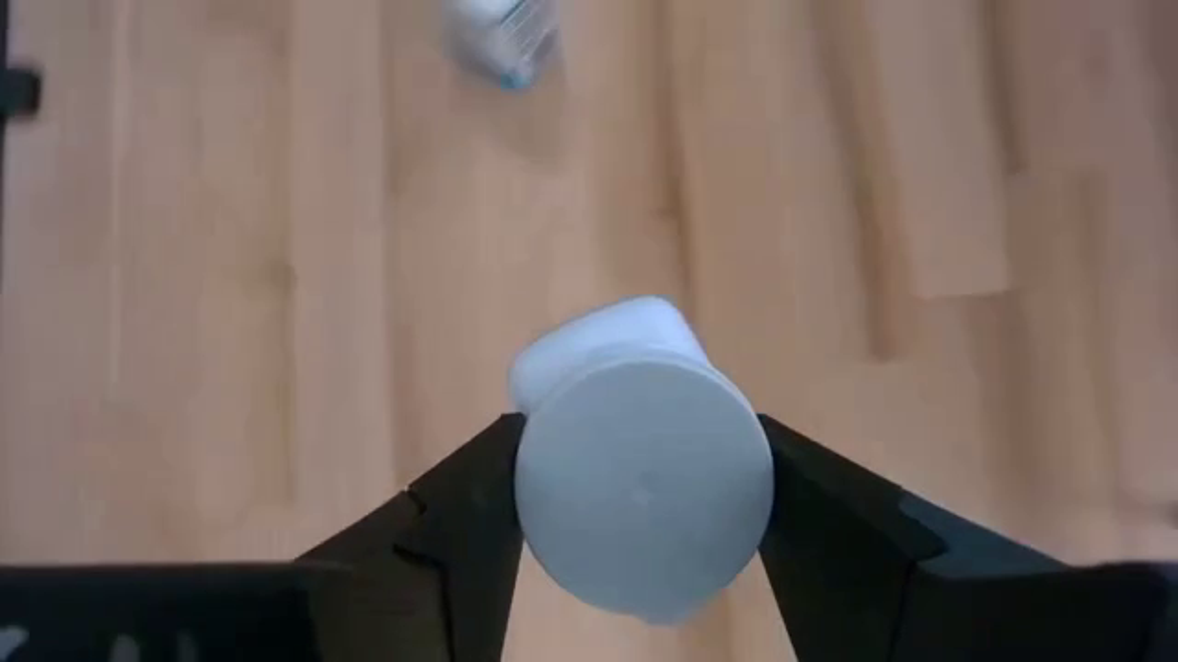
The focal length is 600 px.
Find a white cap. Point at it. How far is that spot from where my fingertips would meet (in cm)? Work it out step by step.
Where the fingertips would meet: at (642, 436), depth: about 10.9 cm
White cap: at (645, 462), depth: about 8.9 cm
Forward = object depth - fingertip depth = 8.9 - 10.9 = -2.0 cm
Right of the fingertips: about -0.1 cm
Down from the fingertips: about 0.1 cm
Total distance = sqrt(forward^2 + right^2 + down^2) = sqrt((-2.0)^2 + (-0.1)^2 + 0.1^2) = 2.0 cm
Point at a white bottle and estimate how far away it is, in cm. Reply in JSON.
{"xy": [505, 28], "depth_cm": 24.3}
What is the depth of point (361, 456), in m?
0.27
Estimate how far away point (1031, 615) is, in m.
0.04
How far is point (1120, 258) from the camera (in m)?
0.25
